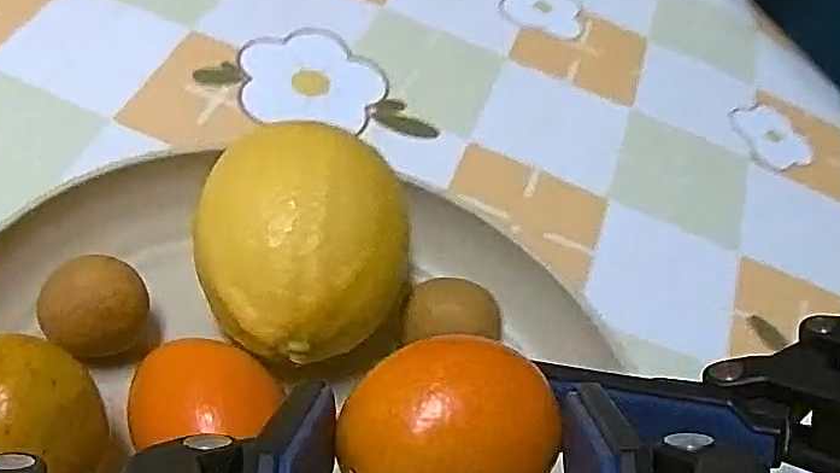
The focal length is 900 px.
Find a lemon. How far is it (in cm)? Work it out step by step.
Location: (300, 238)
Endpoints: (192, 244), (410, 244)
Span in the image = 410 − 192 = 218 px
True span ≈ 5.4 cm
Depth = focal length × true span / span in the image = 900 × 5.4 / 218 = 22.3 cm
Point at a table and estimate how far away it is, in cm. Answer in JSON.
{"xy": [9, 123], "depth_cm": 27.0}
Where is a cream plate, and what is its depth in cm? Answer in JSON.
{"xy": [506, 266], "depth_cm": 26.1}
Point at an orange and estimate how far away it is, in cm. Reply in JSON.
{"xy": [448, 425], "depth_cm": 14.5}
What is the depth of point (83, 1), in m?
0.317
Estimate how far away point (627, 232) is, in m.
0.317
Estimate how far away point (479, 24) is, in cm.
37.4
